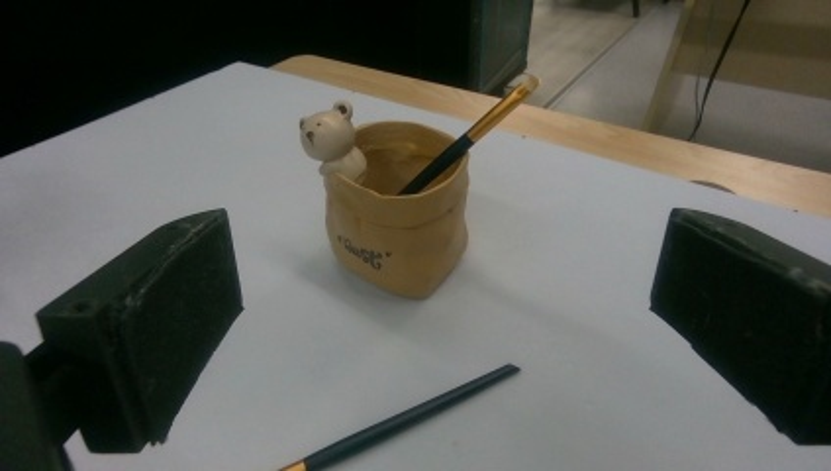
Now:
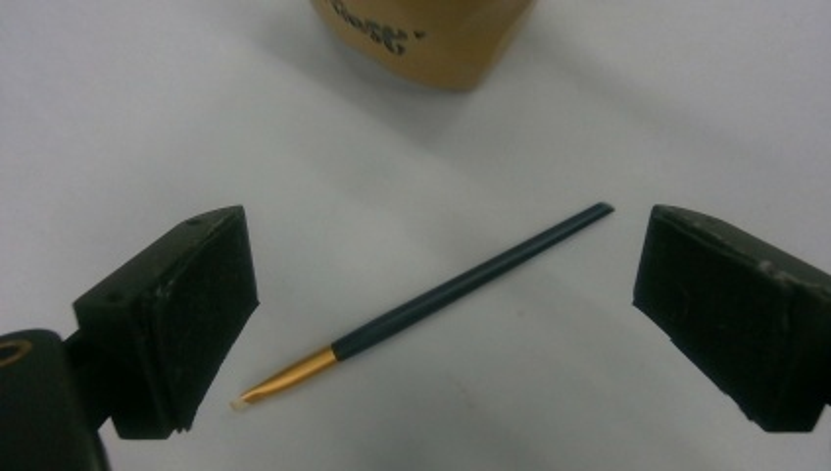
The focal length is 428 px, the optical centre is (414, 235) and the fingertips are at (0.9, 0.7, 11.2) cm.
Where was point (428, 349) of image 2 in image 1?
out of view
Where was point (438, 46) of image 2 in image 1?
[399, 261]
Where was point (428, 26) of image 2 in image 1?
[393, 248]
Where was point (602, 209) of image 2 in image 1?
[511, 368]
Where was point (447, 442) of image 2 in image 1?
out of view
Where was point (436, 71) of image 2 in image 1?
[400, 282]
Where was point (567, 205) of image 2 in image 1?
[487, 365]
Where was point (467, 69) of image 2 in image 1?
[418, 279]
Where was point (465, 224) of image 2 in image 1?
[414, 378]
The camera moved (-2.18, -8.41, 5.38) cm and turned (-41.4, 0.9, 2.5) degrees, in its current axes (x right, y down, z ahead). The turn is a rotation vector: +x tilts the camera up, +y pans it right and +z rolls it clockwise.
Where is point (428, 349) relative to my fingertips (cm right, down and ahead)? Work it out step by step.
Same point in image 1: out of view, so can't triangulate
Depth by eye ≈ 15.0 cm
Right of the camera = (x - centre x) * depth / focal length = (428 - 414) * 15.0 / 428 = 0.5 cm
Down from the camera = (y - centre y) * depth / focal length = (349 - 235) * 15.0 / 428 = 4.0 cm
From the fingertips = (right, down, depth) - fingertips = (0.5, 4.0, 15.0) - (0.9, 0.7, 11.2) = (-0.4, 3.3, 3.8) cm
If I closed now, would that point be between the fingertips? no
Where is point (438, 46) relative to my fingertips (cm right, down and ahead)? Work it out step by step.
Same point in image 1: (399, 261)
Lens distortion: small
Corrected for the turn = (399, 261) rotated by (41.4, -0.9, -2.5) degrees = (380, -97)
Shift in y = -97 - 46 = -143 px
Pixels from centre = -97 - 235 = -332 px
Depth = (focal length * move down - pixels from centre * move ahead) / shift = (428 * (-8.41) - (-332) * 5.38) / (-143) = (-3599.48 - (-1786.16)) / (-143) = -1813.32 / (-143) = 12.7 cm
Right of the camera = (x - centre x) * depth / focal length = (438 - 414) * 12.7 / 428 = 0.7 cm
Down from the camera = (y - centre y) * depth / focal length = (46 - 235) * 12.7 / 428 = -5.6 cm
From the fingertips = (right, down, depth) - fingertips = (0.7, -5.6, 12.7) - (0.9, 0.7, 11.2) = (-0.2, -6.3, 1.5) cm
If I closed now, would that point be between the fingertips? no
